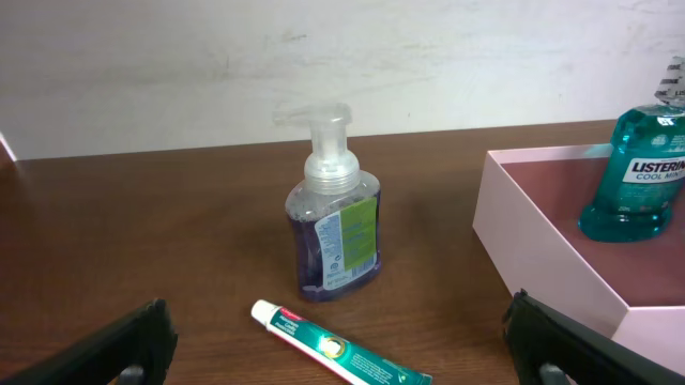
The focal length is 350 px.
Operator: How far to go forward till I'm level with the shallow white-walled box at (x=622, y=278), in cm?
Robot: around 17.5 centimetres
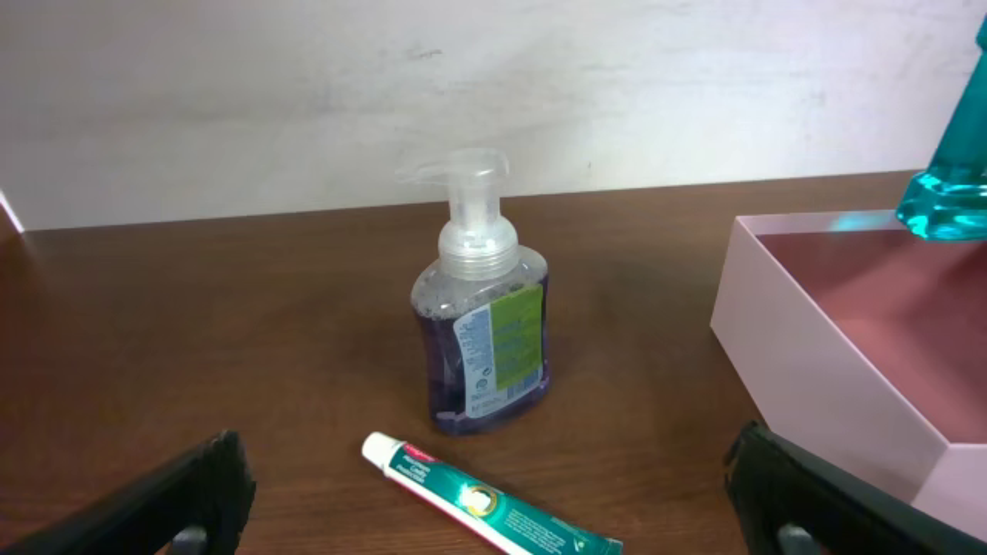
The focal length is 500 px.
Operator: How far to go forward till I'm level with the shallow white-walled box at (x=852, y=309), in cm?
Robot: around 25.3 centimetres
